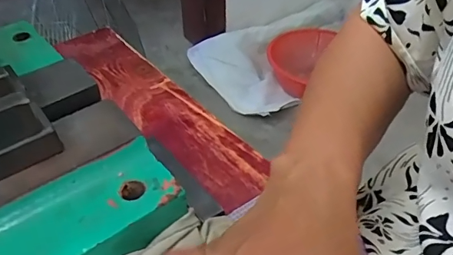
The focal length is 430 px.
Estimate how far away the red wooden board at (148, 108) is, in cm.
39.7
